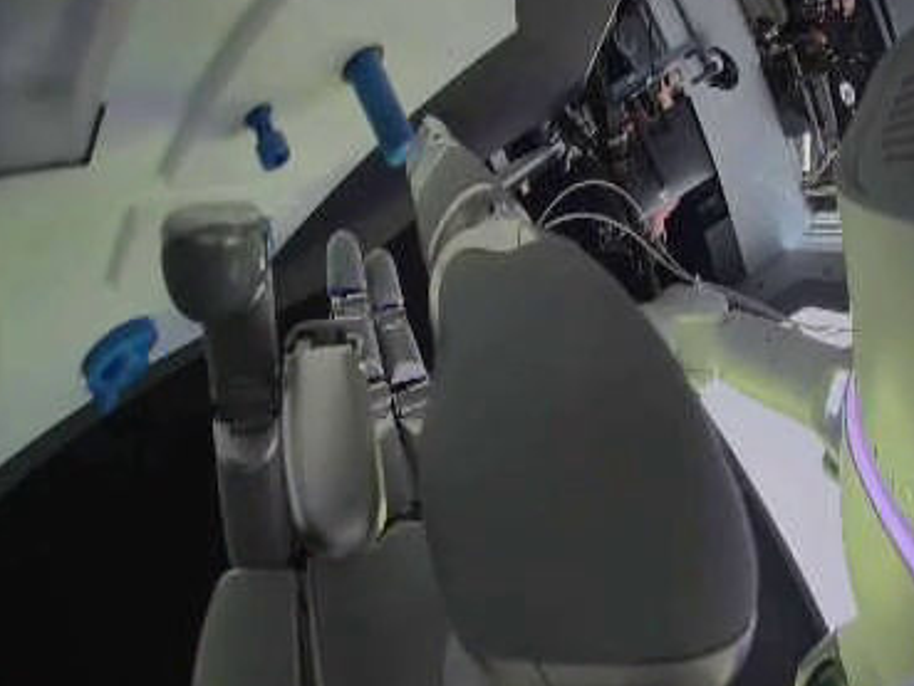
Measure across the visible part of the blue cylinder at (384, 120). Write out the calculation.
Actual size ≈ 4.8 cm
Opposite edges: (358, 53), (402, 164)
Apparent size = √((402 - 358)² + (164 - 53)²) = 119 px
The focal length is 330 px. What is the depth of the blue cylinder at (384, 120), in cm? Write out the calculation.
Depth = focal length × actual size / apparent size = 330 × 4.8 / 119 = 13.3 cm
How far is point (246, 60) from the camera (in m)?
0.085
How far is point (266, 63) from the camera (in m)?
0.092
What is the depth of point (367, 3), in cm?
10.6
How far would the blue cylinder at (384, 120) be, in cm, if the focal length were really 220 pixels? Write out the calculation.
Depth = focal length × actual size / apparent size = 220 × 4.8 / 119 = 8.9 cm
